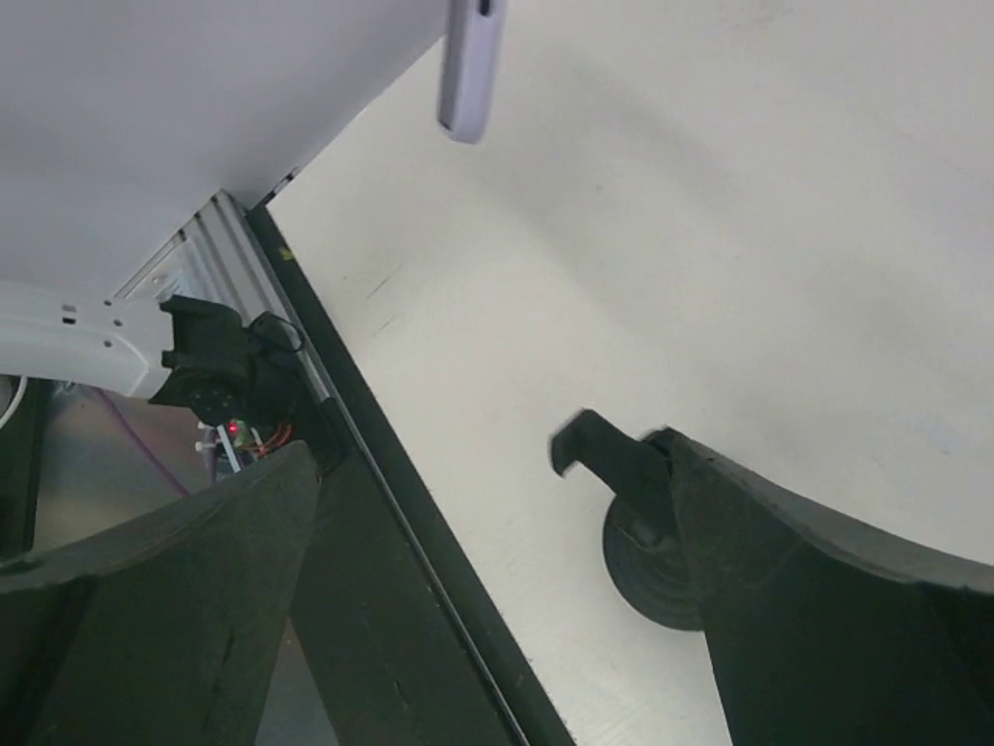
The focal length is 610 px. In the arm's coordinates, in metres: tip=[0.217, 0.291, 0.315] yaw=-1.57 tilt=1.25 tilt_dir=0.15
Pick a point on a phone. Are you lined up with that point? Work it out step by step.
Phone: pixel (485, 50)
Going straight down, the gripper lands at: (676, 540)
Error right in the image ≈ -0.010 m
Error up in the image ≈ 0.150 m
Image right, in the arm's axes = (cos(yaw), sin(yaw)) = (cos(-1.57), sin(-1.57)) = (0.001, -1.000)
Image up, in the arm's axes = (-sin(yaw), cos(yaw)) = (1.000, 0.001)
Move = error right × image right + error up × image up = -0.010 × (0.001, -1.000) + 0.150 × (1.000, 0.001) = (0.150, 0.010) m
Goal = tip + move = (0.217, 0.291) + (0.150, 0.010) = (0.367, 0.301) m
Distance to move = √(0.150² + 0.010²) = 0.150 m
Lined up (within 0.02 m)? 0.150 ≥ 0.02, so no
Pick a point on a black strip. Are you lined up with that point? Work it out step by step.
Black strip: pixel (533, 714)
Going straight down, the gripper lands at: (676, 540)
Error right in the image ≈ -0.107 m
Error up in the image ≈ -0.114 m
Image right, in the arm's axes = (cos(yaw), sin(yaw)) = (cos(-1.57), sin(-1.57)) = (0.001, -1.000)
Image up, in the arm's axes = (-sin(yaw), cos(yaw)) = (1.000, 0.001)
Move = error right × image right + error up × image up = -0.107 × (0.001, -1.000) + (-0.114) × (1.000, 0.001) = (-0.114, 0.107) m
Goal = tip + move = (0.217, 0.291) + (-0.114, 0.107) = (0.103, 0.398) m
Distance to move = √((-0.114)² + 0.107²) = 0.156 m
Lined up (within 0.02 m)? 0.156 ≥ 0.02, so no
